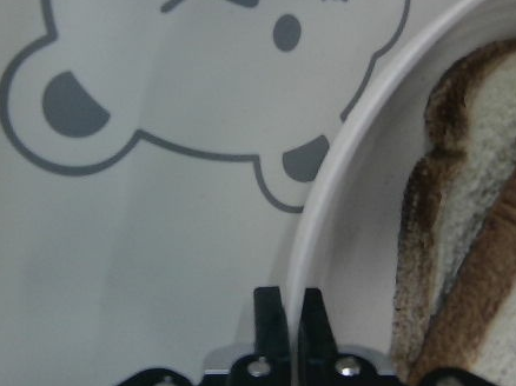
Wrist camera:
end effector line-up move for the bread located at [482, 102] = Right 0.052 metres, then up 0.065 metres
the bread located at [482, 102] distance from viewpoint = 0.147 metres
